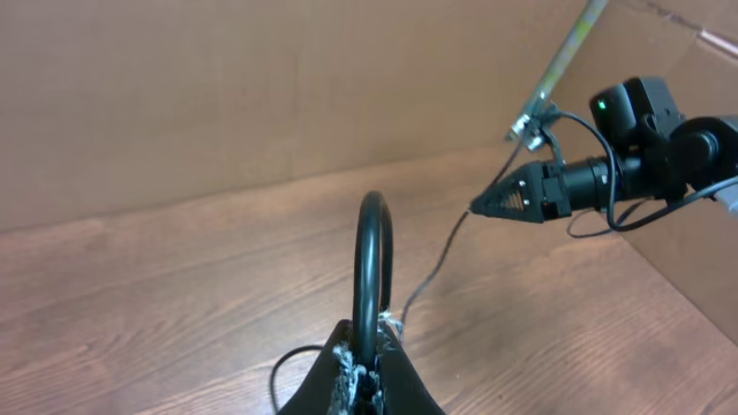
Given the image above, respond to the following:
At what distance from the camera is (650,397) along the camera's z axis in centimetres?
67.4

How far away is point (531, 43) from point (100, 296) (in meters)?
1.019

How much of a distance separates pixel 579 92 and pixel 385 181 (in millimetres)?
573

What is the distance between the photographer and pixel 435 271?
30.03 inches

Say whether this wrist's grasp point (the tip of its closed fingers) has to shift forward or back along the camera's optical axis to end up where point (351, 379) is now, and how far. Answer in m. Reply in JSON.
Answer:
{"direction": "back", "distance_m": 0.024}

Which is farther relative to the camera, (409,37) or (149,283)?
(409,37)

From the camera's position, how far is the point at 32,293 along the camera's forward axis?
581 mm

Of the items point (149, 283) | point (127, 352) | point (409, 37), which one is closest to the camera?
point (127, 352)

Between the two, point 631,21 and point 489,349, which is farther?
point 631,21

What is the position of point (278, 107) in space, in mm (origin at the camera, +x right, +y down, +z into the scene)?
(-175, -191, 711)

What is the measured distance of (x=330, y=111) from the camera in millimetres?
772

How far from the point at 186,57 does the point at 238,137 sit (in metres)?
0.178

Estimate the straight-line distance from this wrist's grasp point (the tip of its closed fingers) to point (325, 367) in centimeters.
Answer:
2.8

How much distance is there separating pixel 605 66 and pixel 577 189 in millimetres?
697

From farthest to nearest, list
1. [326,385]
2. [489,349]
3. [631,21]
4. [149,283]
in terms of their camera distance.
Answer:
[631,21]
[489,349]
[149,283]
[326,385]

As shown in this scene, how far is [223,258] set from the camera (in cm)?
69.0

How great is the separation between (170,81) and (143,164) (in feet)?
0.563

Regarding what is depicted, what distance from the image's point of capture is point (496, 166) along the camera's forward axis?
3.466ft

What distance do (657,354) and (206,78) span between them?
0.990 m

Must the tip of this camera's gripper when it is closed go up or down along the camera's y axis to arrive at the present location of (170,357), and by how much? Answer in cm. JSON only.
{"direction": "down", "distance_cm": 19.2}

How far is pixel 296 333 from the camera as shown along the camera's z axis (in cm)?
62.3

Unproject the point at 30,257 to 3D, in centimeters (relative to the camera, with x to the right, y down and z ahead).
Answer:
(-56.7, 8.3, 61.8)

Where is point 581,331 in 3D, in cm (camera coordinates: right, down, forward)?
(42.0, 24.5, 73.9)

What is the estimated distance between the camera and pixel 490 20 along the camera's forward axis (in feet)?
2.563

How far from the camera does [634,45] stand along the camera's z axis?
0.845 metres

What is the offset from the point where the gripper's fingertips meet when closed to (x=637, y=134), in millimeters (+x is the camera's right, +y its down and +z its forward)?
(283, -112, 297)

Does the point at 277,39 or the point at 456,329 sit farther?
the point at 456,329
